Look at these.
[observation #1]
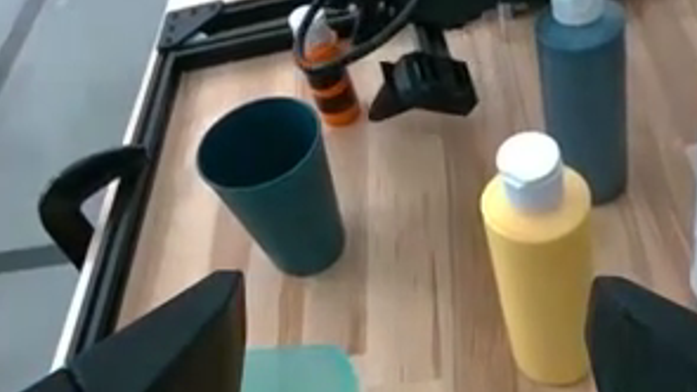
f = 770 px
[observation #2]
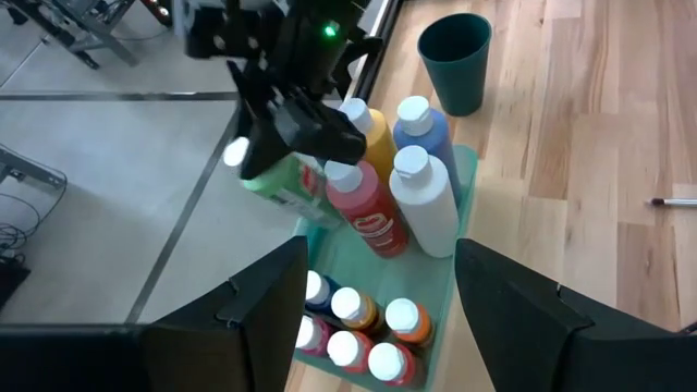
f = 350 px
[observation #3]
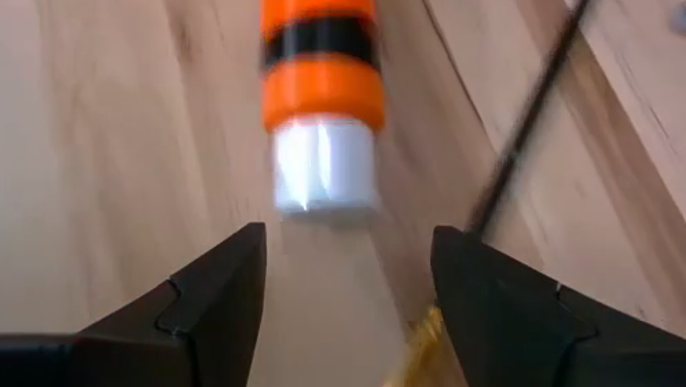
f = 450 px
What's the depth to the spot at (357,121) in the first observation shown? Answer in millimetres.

628 mm

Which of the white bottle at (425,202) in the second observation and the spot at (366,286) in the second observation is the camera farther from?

The spot at (366,286) in the second observation

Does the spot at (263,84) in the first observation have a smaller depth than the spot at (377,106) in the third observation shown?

No

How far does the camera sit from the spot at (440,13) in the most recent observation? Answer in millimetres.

152 mm

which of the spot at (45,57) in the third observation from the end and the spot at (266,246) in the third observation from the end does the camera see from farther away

The spot at (45,57) in the third observation from the end

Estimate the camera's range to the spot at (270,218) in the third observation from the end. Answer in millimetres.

477 mm

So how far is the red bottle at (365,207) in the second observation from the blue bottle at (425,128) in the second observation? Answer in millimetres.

83 mm

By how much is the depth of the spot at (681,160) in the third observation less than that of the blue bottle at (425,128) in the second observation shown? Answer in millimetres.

156 mm

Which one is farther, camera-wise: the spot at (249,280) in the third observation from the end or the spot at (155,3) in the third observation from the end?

The spot at (155,3) in the third observation from the end

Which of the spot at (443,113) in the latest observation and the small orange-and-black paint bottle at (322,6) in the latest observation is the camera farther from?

The spot at (443,113) in the latest observation

